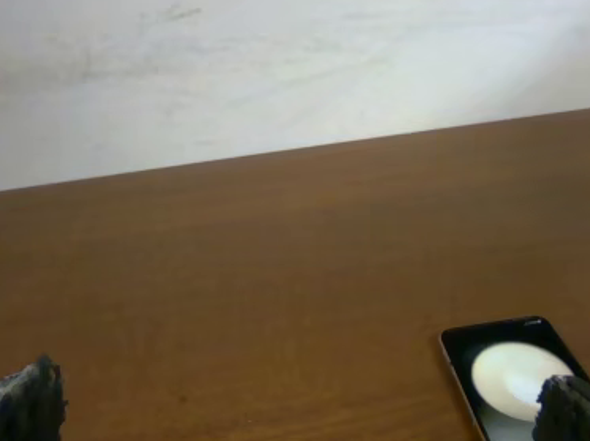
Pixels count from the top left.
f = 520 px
Q: lateral offset of the phone from the end effector's fingertips. Answer in cm. Tell me briefly.
Just about 11.8cm to the right.

The phone is how far from the camera in cm? Tell me briefly.
Roughly 30.5cm from the viewpoint.

